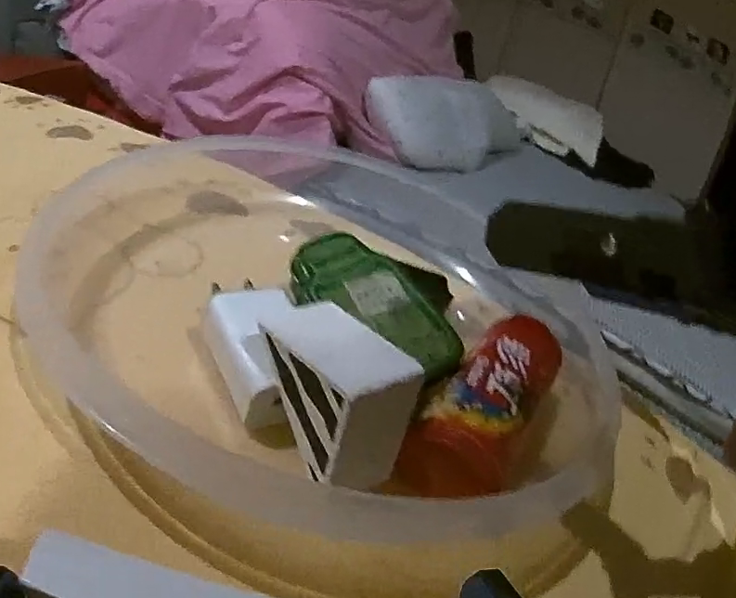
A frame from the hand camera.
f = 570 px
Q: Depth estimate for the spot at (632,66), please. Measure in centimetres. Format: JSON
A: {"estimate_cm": 308.2}
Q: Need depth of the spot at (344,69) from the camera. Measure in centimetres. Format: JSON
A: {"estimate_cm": 123.2}
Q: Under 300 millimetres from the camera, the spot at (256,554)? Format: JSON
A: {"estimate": true}
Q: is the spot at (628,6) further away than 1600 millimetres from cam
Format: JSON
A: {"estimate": true}
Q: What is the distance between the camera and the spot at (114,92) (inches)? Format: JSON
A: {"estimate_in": 51.0}
